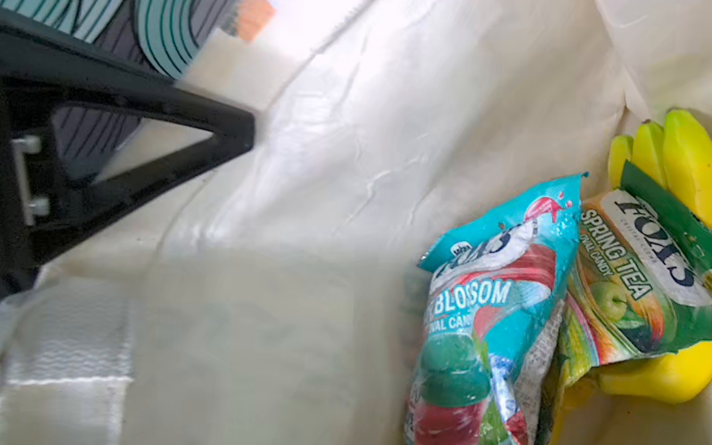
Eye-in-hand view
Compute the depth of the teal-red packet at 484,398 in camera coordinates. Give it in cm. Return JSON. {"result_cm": 21.9}
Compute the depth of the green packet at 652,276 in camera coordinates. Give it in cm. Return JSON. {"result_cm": 23.1}
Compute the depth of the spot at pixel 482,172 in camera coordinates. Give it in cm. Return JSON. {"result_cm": 28.5}
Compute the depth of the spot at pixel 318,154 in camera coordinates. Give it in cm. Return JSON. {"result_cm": 24.2}
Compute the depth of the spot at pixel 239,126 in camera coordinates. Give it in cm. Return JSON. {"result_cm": 21.8}
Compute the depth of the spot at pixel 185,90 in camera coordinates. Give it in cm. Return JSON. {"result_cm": 20.7}
